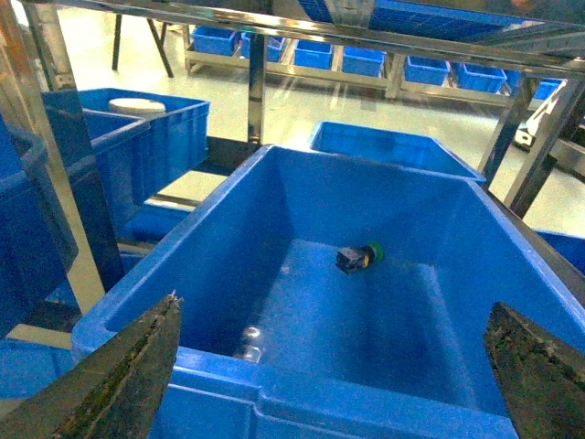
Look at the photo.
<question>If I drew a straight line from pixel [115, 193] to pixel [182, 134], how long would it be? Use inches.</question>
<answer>13.4</answer>
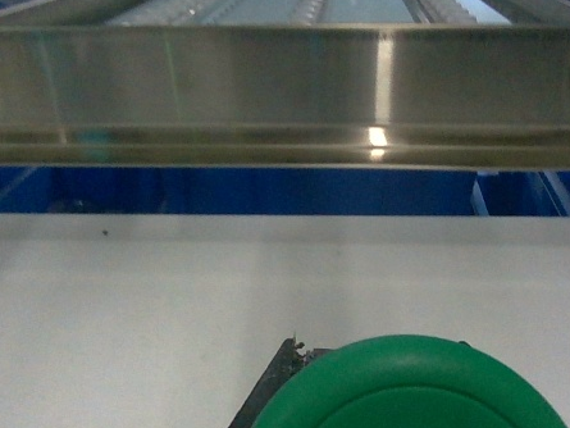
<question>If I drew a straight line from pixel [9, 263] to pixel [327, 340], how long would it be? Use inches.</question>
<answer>11.0</answer>
